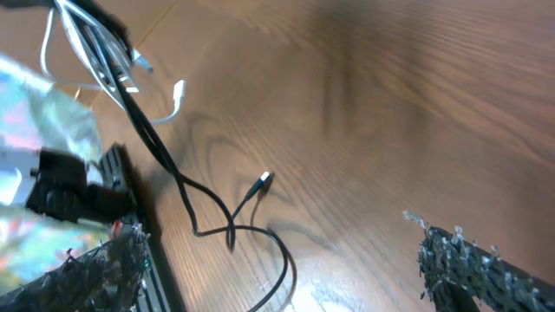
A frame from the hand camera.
I need to know which of the spot at (529,216) and the spot at (225,266) is farther from the camera.
the spot at (225,266)
Checking: how far is the spot at (120,269) from my camera right now?
8 cm
How far from the camera would you say the spot at (502,78) is?
28 cm
